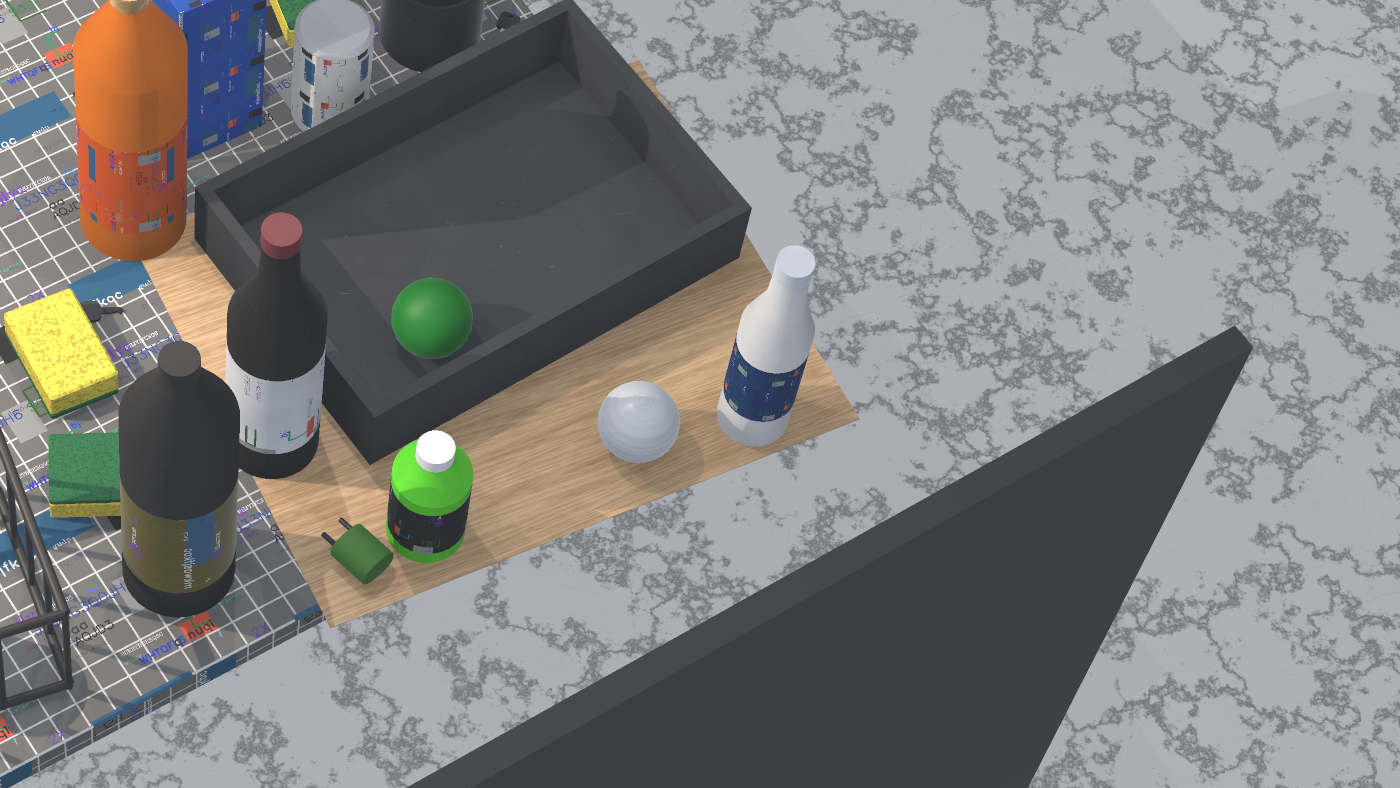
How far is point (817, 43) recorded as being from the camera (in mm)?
3900

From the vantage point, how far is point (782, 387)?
268.7cm

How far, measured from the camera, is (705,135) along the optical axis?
380.9cm

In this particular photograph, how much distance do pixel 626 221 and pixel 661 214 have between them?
0.032m

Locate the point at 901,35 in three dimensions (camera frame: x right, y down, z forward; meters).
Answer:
(0.236, -0.420, 3.923)

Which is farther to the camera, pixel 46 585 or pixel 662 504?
pixel 662 504

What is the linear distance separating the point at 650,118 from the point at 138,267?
0.449 metres

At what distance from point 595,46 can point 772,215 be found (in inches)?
36.09

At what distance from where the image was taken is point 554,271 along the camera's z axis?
2823 millimetres

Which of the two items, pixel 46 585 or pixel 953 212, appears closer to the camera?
pixel 46 585

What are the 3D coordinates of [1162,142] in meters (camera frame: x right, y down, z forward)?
(0.538, -0.292, 3.891)

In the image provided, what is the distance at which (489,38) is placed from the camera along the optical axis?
2852mm

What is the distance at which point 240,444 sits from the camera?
8.711 ft

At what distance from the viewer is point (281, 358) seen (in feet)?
8.307

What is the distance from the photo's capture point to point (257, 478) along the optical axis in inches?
105.69

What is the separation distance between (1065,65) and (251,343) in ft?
5.378

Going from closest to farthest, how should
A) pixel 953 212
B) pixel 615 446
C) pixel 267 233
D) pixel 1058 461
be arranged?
pixel 1058 461 < pixel 267 233 < pixel 615 446 < pixel 953 212
